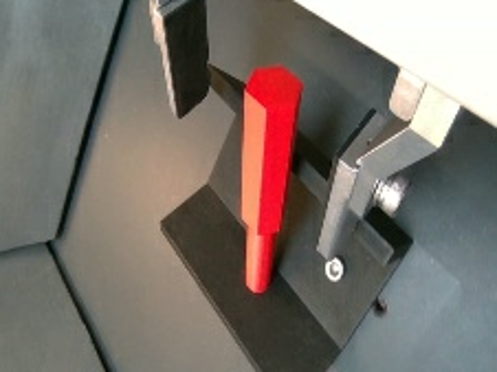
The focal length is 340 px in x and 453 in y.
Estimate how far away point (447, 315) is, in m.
0.164
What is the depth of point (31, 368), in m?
0.320
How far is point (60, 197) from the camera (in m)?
0.348
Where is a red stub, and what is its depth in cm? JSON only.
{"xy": [271, 100], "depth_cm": 12.4}
